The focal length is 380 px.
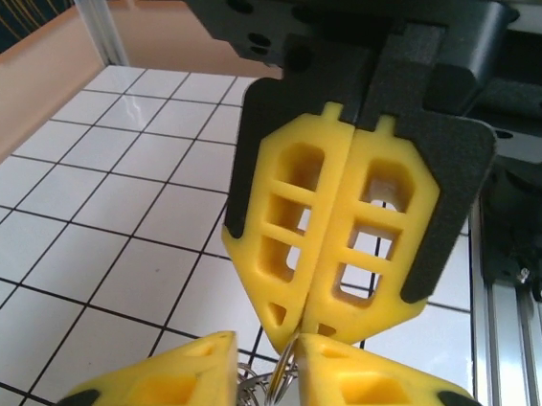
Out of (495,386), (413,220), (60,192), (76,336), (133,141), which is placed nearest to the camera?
(413,220)

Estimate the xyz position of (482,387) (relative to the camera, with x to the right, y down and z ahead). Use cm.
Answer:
(18.7, 16.4, 33.3)

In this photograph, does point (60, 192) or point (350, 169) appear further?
point (60, 192)

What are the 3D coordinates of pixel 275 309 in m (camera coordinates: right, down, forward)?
(0.001, 0.028, 0.097)

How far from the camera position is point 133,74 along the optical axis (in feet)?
2.520

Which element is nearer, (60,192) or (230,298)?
(230,298)

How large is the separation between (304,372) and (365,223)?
0.034 meters

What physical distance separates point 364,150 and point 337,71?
0.70 inches

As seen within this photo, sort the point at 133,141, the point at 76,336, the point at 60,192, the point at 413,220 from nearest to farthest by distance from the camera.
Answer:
the point at 413,220 < the point at 76,336 < the point at 60,192 < the point at 133,141

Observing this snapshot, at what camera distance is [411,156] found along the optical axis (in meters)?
0.078

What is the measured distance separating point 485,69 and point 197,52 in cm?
79.2

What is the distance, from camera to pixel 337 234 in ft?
0.284

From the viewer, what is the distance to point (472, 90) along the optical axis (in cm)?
7.2

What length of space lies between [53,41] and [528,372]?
2.888ft

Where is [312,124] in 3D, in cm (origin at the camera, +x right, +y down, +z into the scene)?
(0.9, -1.7, 8.3)

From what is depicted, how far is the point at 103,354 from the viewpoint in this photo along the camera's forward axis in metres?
0.378

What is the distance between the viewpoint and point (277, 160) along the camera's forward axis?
8.8 centimetres

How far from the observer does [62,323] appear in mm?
405

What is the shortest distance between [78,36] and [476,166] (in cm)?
88.7

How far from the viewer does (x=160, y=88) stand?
722 millimetres

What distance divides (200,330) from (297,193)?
13.37 inches

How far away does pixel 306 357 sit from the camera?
0.247ft

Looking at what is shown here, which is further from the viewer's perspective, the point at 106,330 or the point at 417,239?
the point at 106,330
